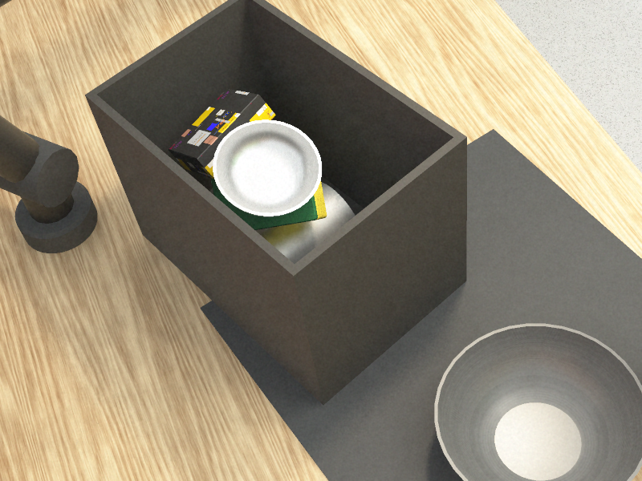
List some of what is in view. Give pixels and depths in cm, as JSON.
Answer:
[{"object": "bowl", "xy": [540, 408], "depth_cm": 96.4}]

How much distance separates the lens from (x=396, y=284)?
95.5 centimetres

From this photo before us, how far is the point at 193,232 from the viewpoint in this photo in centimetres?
97.4

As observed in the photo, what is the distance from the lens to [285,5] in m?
1.35

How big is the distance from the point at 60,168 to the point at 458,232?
0.42 metres

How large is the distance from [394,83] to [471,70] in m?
0.09

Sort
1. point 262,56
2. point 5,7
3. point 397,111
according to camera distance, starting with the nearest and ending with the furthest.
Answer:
point 397,111
point 262,56
point 5,7

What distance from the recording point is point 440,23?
130.0 centimetres

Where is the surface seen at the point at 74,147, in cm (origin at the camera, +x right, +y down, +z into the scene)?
(-29.6, -11.2, 124.2)

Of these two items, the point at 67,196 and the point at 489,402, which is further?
the point at 67,196

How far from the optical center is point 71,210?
113.5cm

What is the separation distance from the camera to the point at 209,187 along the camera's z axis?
1.17m

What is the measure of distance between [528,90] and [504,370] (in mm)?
392

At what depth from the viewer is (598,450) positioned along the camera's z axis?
92.9 cm

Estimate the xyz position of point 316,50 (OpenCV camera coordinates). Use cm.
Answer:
(-0.4, -18.2, 98.6)

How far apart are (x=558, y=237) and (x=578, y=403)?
198mm

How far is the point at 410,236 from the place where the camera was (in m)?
0.92

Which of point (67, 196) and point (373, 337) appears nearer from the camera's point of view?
point (373, 337)
